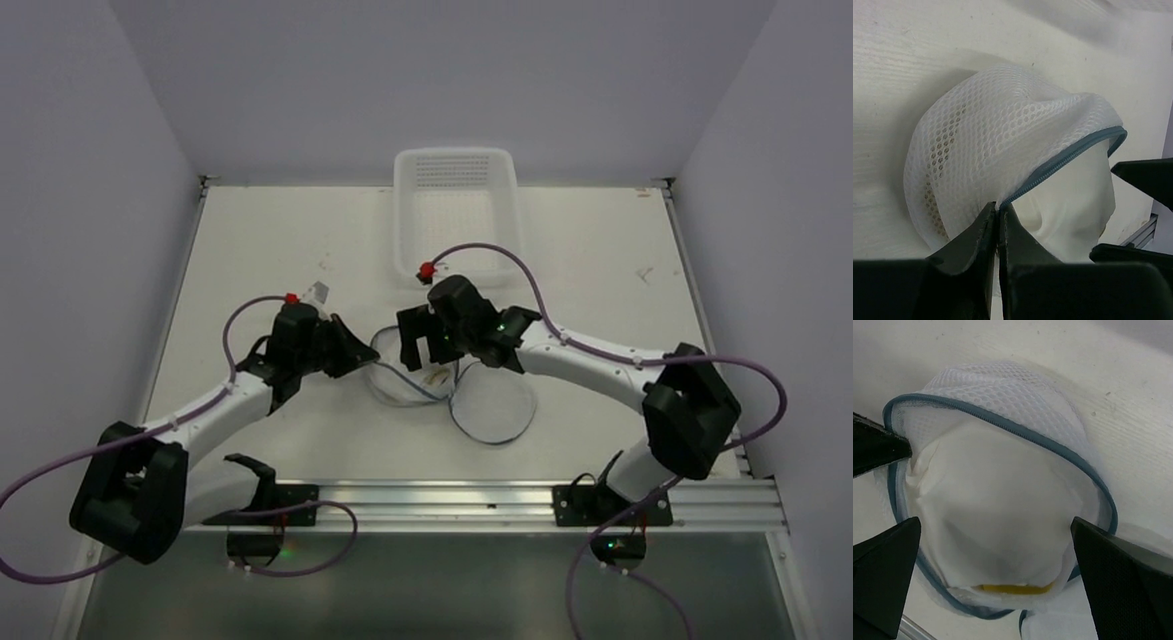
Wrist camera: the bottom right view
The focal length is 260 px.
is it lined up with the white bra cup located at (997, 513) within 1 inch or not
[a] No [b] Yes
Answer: [b] Yes
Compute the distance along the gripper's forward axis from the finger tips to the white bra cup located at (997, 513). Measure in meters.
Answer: 0.010 meters
